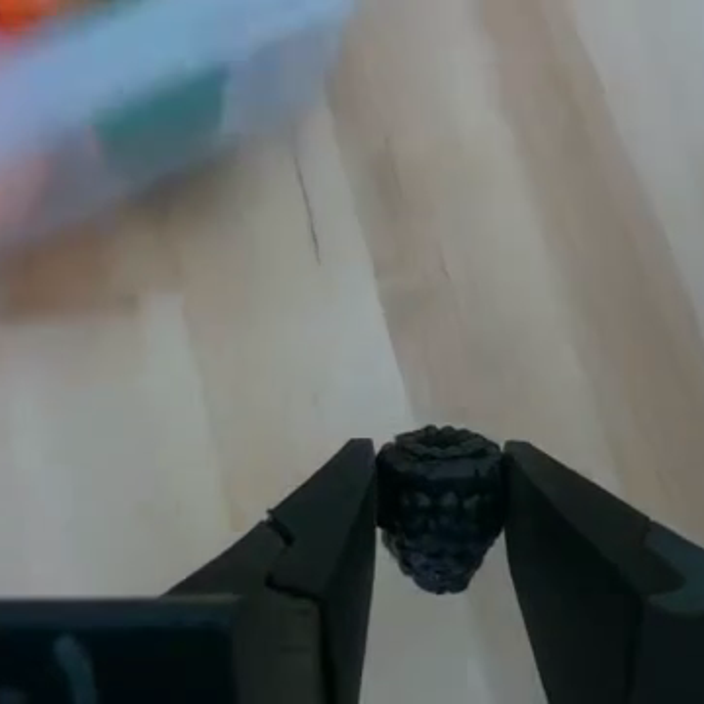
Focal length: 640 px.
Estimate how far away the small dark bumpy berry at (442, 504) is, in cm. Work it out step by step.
Actual size ~ 2.7 cm
Endpoints: (439, 428), (446, 592)
Size in the image = sqrt((446 - 439)**2 + (592 - 428)**2) = 164 px
Depth = focal length * actual size / size in the image = 640 * 2.7 / 164 = 10.5 cm
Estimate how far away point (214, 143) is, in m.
0.157
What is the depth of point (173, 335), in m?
0.150
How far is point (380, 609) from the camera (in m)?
0.141
